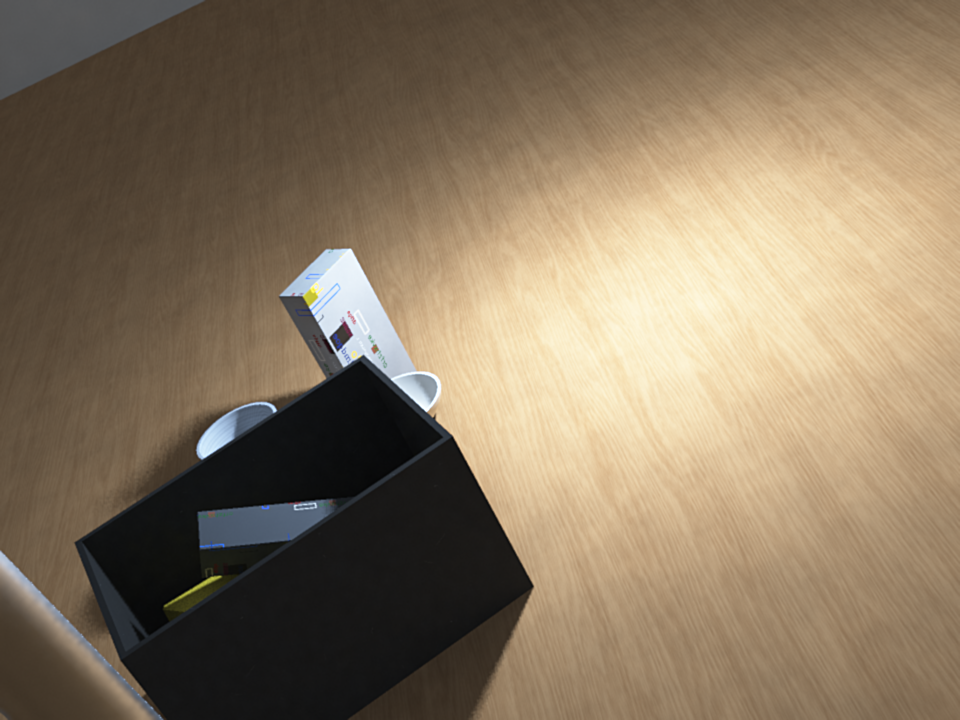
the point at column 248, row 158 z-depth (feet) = 7.7
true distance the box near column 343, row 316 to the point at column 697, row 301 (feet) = 1.2
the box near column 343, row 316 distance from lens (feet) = 4.7
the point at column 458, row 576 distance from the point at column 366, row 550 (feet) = 0.3
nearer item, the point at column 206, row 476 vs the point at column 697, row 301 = point at column 206, row 476
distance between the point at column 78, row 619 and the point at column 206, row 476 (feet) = 1.0
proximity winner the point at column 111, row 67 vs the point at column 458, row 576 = point at column 458, row 576
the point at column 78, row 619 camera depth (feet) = 4.6
